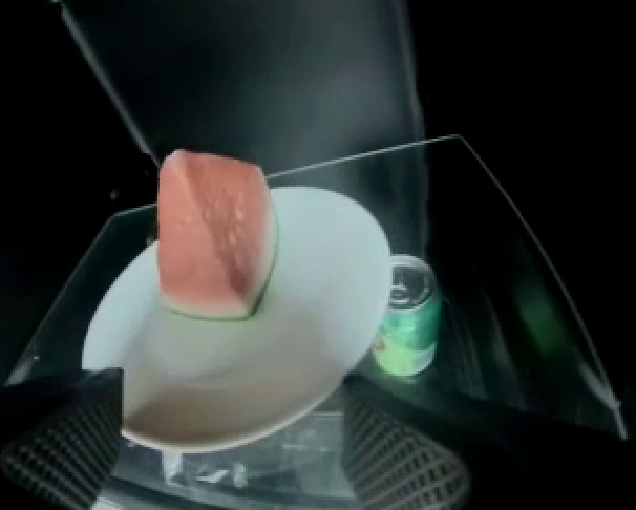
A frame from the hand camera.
**Estimate the camera's range to the green can at (406,313). I need it in centimetres. Answer in JSON.**
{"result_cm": 23.3}

**Which has the larger distance to the camera, pixel (120,252) or pixel (225,265)? Answer in JSON.**
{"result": "pixel (120,252)"}

**What's the camera's distance to pixel (187,181) in centimetres? Answer in JSON.**
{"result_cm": 10.0}

**Note to self: check how much farther pixel (124,502) is from the camera than pixel (261,242). I need it in centimetres. Answer in JSON.**
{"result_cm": 9.7}

**Which of these two is further from the camera: pixel (208,280), pixel (87,460)? Answer in JSON.**
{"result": "pixel (208,280)"}

**What's the straight distance from the green can at (406,313) over to pixel (87,460) in centimetres? Answer in JSON.**
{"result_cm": 21.0}

**Checking: how far is pixel (208,280) from pixel (187,181) in centimetres? Answer in JSON.**
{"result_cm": 3.8}

